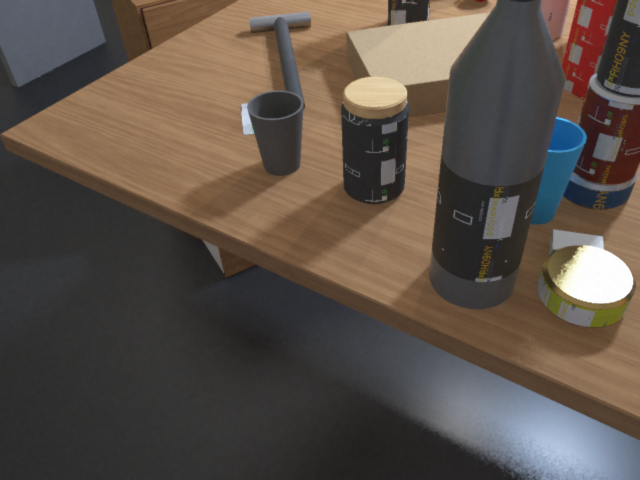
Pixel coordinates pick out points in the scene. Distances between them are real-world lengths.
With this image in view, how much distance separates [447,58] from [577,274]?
427 millimetres

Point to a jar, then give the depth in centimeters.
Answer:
(374, 139), 66.2 centimeters

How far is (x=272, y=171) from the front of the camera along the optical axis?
2.561 ft

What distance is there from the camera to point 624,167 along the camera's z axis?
0.658 m

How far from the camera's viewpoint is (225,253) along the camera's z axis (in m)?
1.767

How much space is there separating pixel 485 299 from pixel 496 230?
9.2 cm

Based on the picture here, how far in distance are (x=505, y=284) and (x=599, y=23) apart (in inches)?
17.40

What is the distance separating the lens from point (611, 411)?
522 mm

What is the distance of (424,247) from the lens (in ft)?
2.207

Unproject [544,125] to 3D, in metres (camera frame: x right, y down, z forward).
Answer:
(0.173, -0.088, 0.469)

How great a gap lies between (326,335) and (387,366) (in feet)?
0.625

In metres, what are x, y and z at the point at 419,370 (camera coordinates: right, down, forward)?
(0.256, 0.335, 1.558)

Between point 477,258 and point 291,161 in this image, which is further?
point 291,161

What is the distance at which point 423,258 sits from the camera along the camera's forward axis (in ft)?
2.166

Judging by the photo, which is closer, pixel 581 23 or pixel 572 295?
pixel 572 295

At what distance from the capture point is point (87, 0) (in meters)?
2.940

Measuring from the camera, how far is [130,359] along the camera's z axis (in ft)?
5.352

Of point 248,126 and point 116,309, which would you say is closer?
point 248,126
